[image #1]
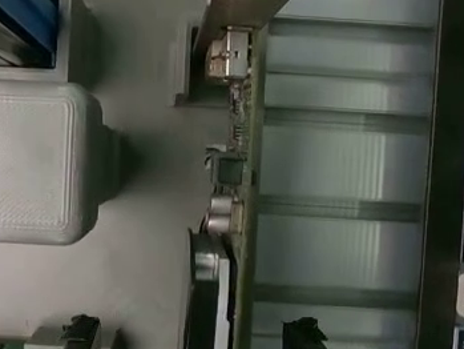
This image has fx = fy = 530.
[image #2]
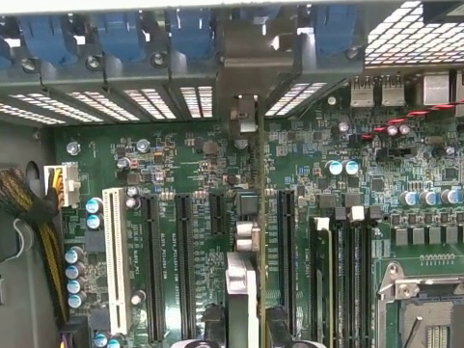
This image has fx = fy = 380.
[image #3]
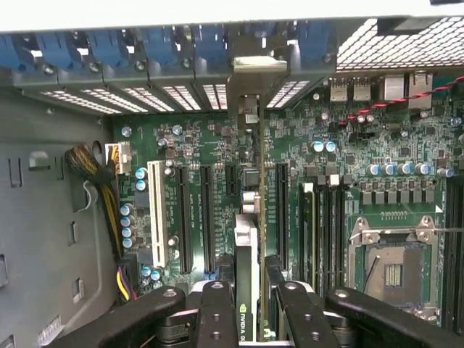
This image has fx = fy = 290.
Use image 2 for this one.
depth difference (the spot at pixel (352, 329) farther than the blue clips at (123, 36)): 0.127 meters
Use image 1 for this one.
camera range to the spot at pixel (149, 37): 0.228 meters
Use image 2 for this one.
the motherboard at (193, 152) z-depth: 0.231 meters
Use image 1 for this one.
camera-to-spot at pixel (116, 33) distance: 0.226 meters
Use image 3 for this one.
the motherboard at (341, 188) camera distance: 0.226 meters
